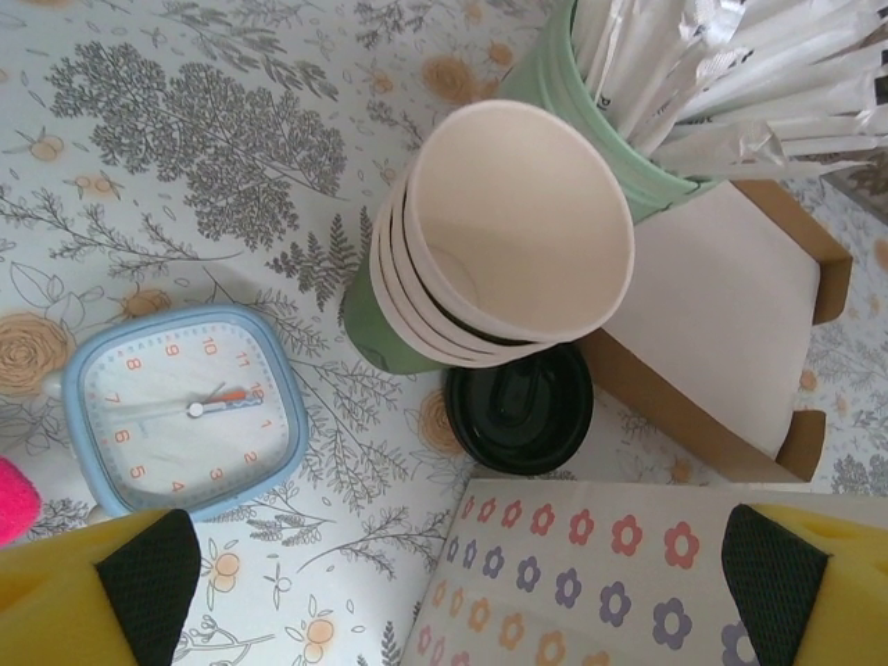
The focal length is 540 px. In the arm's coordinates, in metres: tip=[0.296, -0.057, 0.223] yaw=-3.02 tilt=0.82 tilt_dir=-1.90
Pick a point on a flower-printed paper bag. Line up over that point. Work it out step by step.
Flower-printed paper bag: pixel (577, 575)
Going straight down, the gripper lands at: (284, 500)
Gap right in the picture ~ 0.093 m
Gap up in the picture ~ -0.025 m
Picture right, in the arm's axes = (cos(yaw), sin(yaw)) = (cos(-3.02), sin(-3.02)) = (-0.993, -0.121)
Picture up, in the arm's axes = (-sin(yaw), cos(yaw)) = (0.121, -0.993)
Move = gap right * picture right + gap up * picture up = 0.093 * (-0.993, -0.121) + (-0.025) * (0.121, -0.993) = (-0.095, 0.014) m
New position = tip + move = (0.296, -0.057) + (-0.095, 0.014) = (0.201, -0.043) m
Distance to move = sqrt((-0.095)**2 + 0.014**2) = 0.096 m
Already lined up (within 0.02 m)? 0.096 >= 0.02, so no
